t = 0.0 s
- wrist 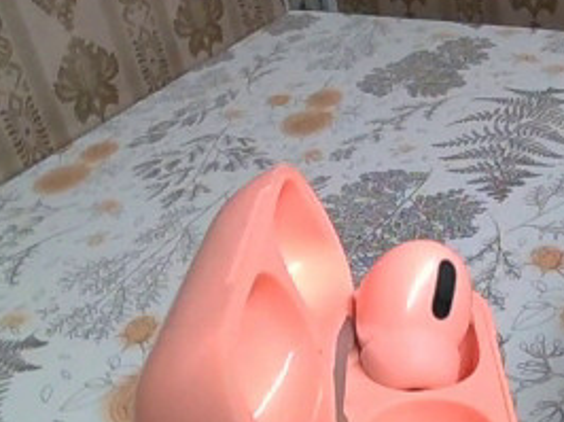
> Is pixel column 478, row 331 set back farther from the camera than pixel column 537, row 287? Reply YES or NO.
NO
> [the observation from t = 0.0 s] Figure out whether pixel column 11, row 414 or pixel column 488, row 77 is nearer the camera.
Pixel column 11, row 414
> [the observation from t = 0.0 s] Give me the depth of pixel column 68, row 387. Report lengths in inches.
Roughly 16.8 in
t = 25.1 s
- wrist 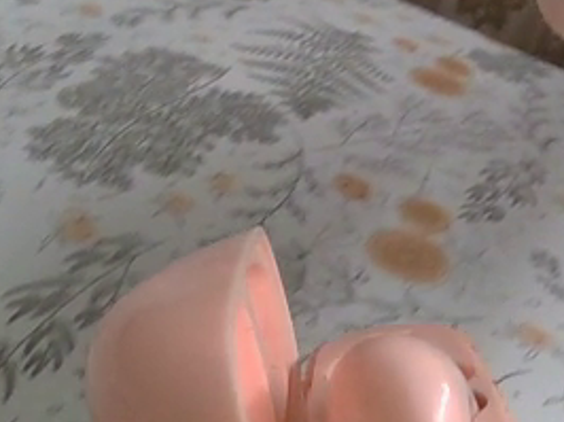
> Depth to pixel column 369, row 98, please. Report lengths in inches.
Roughly 20.0 in
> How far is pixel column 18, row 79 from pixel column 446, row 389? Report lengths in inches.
Roughly 15.4 in
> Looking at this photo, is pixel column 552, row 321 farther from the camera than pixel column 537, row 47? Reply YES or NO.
NO
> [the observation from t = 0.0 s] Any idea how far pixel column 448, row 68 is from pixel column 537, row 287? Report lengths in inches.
Roughly 11.7 in
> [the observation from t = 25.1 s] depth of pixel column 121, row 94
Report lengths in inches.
Roughly 17.2 in
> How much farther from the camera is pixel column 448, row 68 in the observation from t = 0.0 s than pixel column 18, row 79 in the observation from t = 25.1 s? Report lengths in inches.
9.5 in
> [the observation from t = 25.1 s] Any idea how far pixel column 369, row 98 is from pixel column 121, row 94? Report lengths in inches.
Roughly 6.0 in
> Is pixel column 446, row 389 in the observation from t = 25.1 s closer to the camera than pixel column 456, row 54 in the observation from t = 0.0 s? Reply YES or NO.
YES
